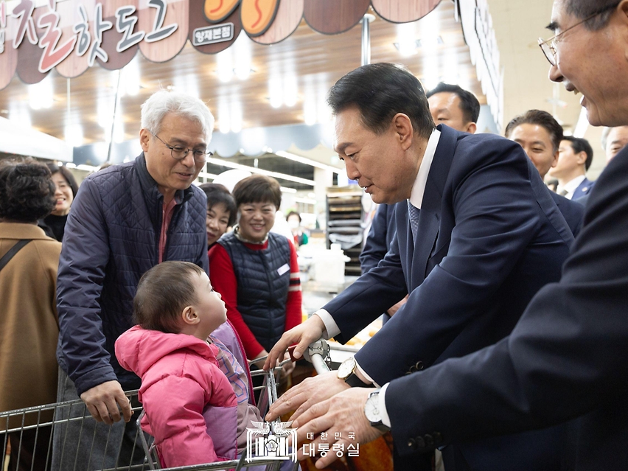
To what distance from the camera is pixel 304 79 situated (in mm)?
6191

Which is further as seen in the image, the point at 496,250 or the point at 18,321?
the point at 18,321

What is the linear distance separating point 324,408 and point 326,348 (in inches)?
22.7

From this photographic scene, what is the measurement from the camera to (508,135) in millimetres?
3160

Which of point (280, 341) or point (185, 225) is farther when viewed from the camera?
point (185, 225)

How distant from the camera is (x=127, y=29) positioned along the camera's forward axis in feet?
10.7

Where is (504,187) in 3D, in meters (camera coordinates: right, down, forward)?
(0.45, -0.11, 1.25)

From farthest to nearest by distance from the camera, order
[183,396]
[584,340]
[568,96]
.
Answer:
[568,96], [183,396], [584,340]

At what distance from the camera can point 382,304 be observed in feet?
5.88

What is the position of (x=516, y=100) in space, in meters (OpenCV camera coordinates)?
(4.35, -2.90, 11.34)

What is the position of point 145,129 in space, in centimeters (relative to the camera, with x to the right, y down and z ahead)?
(-68, -43, 210)

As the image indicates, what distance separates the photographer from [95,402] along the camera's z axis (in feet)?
5.41

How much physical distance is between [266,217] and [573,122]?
14549 millimetres

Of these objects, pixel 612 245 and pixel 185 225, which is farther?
pixel 185 225

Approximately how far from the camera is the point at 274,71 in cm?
591

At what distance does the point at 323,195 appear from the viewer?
16.5m

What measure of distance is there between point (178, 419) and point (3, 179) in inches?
64.1

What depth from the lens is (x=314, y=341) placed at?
1604 mm

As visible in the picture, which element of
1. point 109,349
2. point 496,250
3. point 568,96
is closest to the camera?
point 496,250

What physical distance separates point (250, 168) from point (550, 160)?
58.9 feet

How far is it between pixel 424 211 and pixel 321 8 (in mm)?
1702

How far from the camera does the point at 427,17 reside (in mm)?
4103

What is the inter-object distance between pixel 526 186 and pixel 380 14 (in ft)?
5.39
